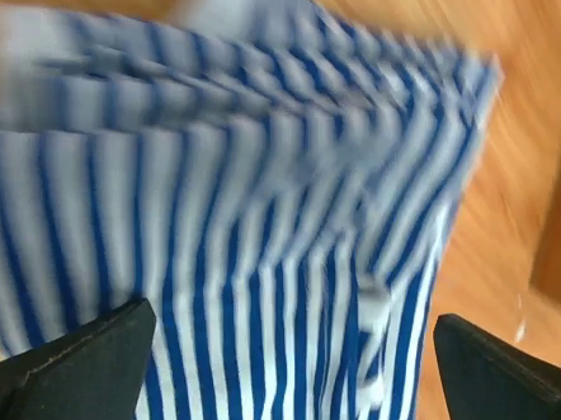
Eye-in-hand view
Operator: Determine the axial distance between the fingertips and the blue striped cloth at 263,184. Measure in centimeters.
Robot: 2.7
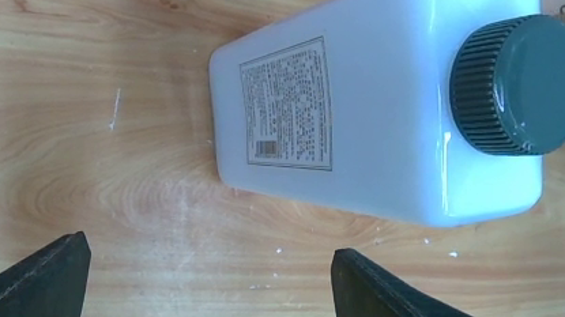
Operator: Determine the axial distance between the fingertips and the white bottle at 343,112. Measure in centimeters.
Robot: 5.1
